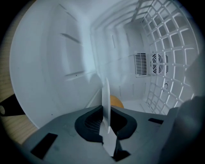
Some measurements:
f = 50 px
Prompt: Camera distance of pixel (147, 64)?
Response: About 15.2 cm

Prompt: how far is pixel (124, 110) from pixel (115, 45) in real life
Response: About 20.0 cm

Prompt: Between pixel (124, 110) and pixel (120, 86), which is at greater depth?
Response: Pixel (120, 86)

Prompt: Pixel (100, 59) closer than 7 cm to the lens?
Response: No

Prompt: Work out how far pixel (108, 124) is from the camera's viewpoint.
Response: About 7.8 cm

Prompt: Give me the direct distance from pixel (147, 64) to pixel (120, 86).
Response: About 15.1 cm

